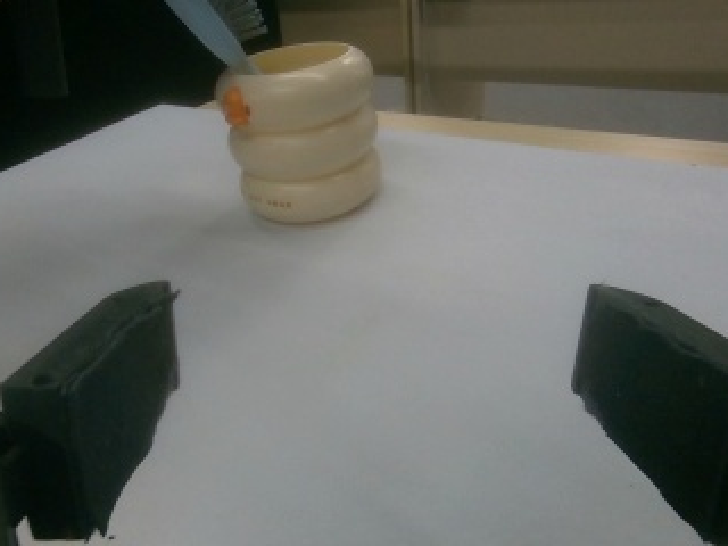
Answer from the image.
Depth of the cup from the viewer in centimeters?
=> Roughly 29.9 centimetres
